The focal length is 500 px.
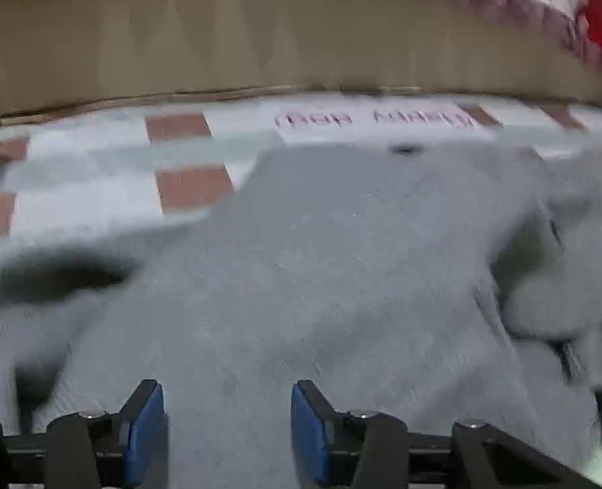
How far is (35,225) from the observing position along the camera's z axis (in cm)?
37.0

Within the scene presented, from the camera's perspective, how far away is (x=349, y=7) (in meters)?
0.63

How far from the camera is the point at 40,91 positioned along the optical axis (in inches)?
21.49

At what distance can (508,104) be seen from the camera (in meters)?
0.76

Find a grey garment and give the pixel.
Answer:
(317, 290)

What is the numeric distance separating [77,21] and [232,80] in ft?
0.71

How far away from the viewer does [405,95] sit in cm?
70.1

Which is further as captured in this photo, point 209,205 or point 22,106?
point 22,106

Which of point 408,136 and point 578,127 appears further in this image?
point 578,127

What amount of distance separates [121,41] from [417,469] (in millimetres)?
595

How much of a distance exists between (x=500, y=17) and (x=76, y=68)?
0.60m

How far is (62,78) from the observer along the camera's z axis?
549 millimetres

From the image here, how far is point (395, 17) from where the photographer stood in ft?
2.17

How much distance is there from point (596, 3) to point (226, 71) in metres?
0.69

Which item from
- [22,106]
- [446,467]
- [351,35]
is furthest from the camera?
[351,35]

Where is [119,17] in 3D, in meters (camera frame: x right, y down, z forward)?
(-0.208, -0.278, 0.535)

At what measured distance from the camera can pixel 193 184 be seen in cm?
43.9

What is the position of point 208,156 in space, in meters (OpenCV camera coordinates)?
(-0.089, -0.087, 0.484)
